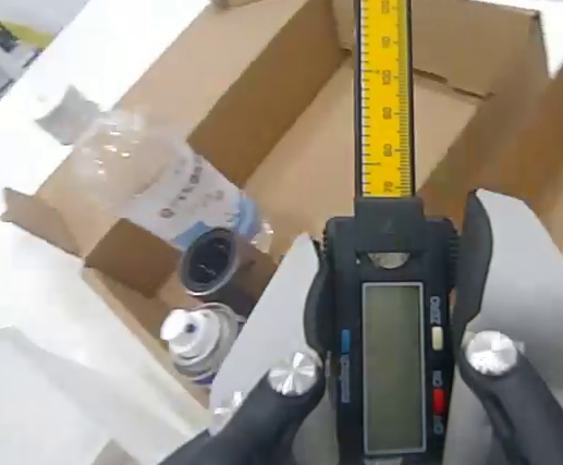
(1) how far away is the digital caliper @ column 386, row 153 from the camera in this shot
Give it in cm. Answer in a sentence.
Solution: The range from the camera to the digital caliper @ column 386, row 153 is 12.0 cm.
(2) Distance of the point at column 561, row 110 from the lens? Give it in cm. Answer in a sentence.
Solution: The depth of the point at column 561, row 110 is 30.3 cm.
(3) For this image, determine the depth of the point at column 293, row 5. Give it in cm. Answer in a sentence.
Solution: In camera coordinates, the point at column 293, row 5 has a depth of 47.8 cm.
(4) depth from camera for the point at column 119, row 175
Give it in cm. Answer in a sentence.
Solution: The point at column 119, row 175 has a depth from the camera of 34.0 cm.
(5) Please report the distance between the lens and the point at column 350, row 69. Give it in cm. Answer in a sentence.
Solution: The point at column 350, row 69 sits 49.0 cm from the camera.
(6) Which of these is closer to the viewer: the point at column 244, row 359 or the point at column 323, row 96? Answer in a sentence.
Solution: Out of the point at column 244, row 359 and the point at column 323, row 96, closest to the camera is the point at column 244, row 359.
